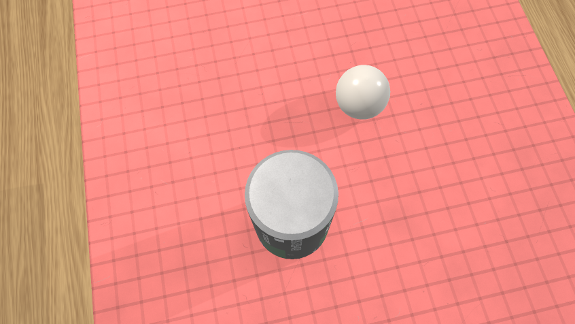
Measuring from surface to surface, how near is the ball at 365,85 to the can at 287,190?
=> 3.4 inches
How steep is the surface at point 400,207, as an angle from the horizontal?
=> 0°
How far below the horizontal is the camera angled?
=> 70°
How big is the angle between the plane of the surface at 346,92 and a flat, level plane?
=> 50°
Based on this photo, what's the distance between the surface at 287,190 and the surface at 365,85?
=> 6.1 inches
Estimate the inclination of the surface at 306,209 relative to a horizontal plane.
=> 0°
